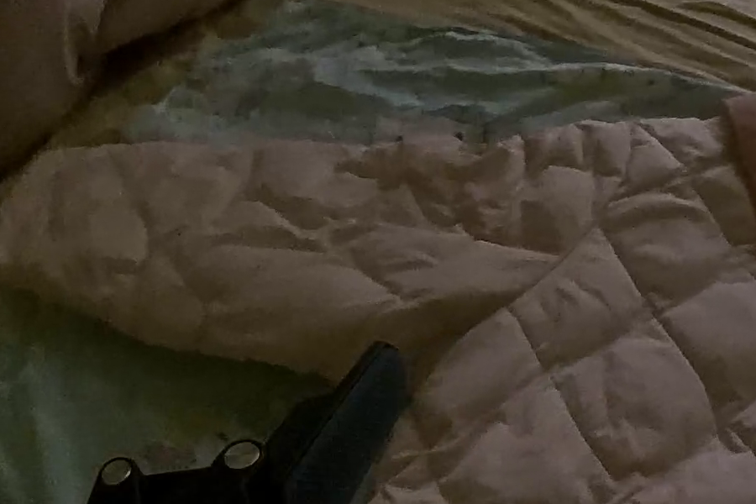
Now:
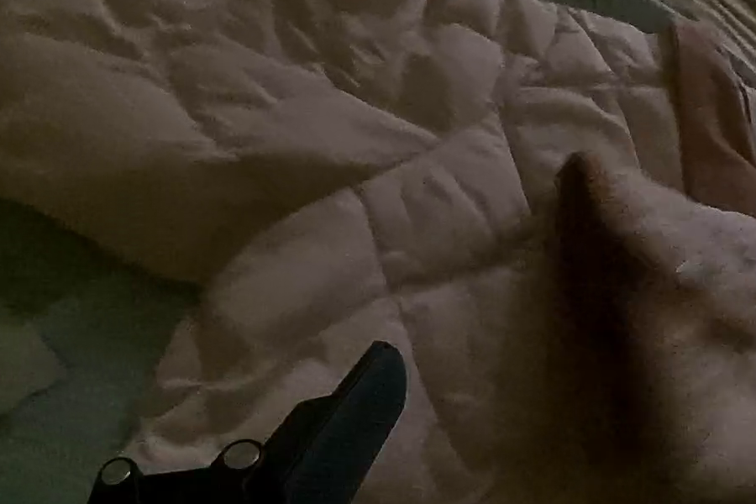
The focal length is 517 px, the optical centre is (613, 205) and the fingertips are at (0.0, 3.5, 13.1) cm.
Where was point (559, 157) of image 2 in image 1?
[653, 247]
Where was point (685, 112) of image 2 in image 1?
[750, 179]
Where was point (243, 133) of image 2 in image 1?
[418, 287]
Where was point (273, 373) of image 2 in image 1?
[471, 436]
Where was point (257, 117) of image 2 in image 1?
[426, 274]
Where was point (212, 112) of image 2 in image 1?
[392, 277]
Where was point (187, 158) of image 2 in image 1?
[384, 312]
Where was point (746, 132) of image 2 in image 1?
out of view
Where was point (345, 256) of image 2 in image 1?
[509, 354]
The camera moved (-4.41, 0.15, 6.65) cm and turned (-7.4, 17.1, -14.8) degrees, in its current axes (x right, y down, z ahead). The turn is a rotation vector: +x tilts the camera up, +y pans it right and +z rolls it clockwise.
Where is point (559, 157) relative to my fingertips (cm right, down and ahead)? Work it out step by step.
Same point in image 1: (653, 247)
Lens distortion: small
Corrected for the turn = (653, 247) rotated by (7.4, -17.1, 14.8) degrees = (495, 169)
Disparity in x = 495 − 559 = -64 px
Pixels from centre = 495 − 613 = -118 px
Depth = (focal length × move right − pixels from centre × move ahead) ÷ disparity = (517 × (-4.41) − (-118) × 6.65) ÷ (-64) = (-2279.97 − (-784.7)) ÷ (-64) = -1495.27 ÷ (-64) = 23.4 cm
Right of the camera = (x − centre x) × depth ÷ focal length = (559 − 613) × 23.4 ÷ 517 = -2.4 cm
Down from the camera = (y − centre y) × depth ÷ focal length = (157 − 205) × 23.4 ÷ 517 = -2.2 cm
From the fingertips = (right, down, depth) − fingertips = (-2.4, -2.2, 23.4) − (0.0, 3.5, 13.1) = (-2.4, -5.7, 10.3) cm
Between the fingers? no
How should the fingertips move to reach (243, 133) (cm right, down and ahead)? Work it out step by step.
Same point in image 1: (418, 287)
Lens distortion: too large to triangulate
Estimated depth ≈ 14.0 cm
Right of the camera ≈ -12.5 cm
Down from the camera ≈ -2.4 cm
From the fingertips = (right, down, depth) − fingertips = (-12.5, -2.4, 14.0) − (0.0, 3.5, 13.1) = (-12.5, -5.9, 0.9) cm
Between the fingers? no
